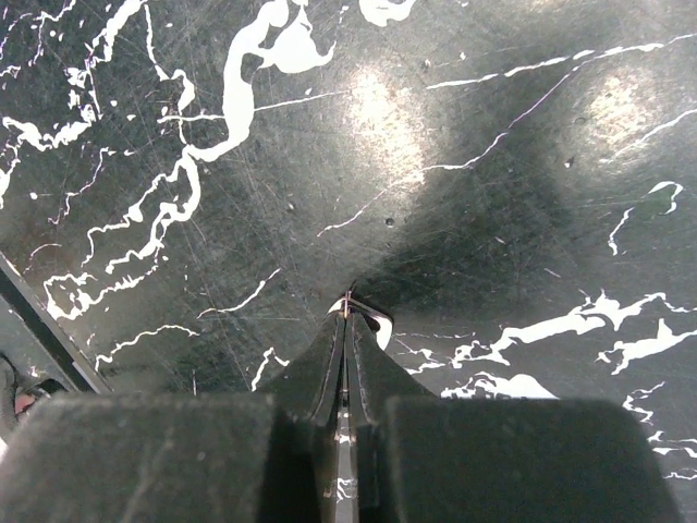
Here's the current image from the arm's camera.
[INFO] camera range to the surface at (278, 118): 13.7cm
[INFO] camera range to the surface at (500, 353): 14.3cm
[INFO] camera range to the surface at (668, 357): 12.4cm
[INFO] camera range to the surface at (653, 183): 10.8cm
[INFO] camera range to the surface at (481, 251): 13.1cm
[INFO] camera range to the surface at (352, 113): 12.8cm
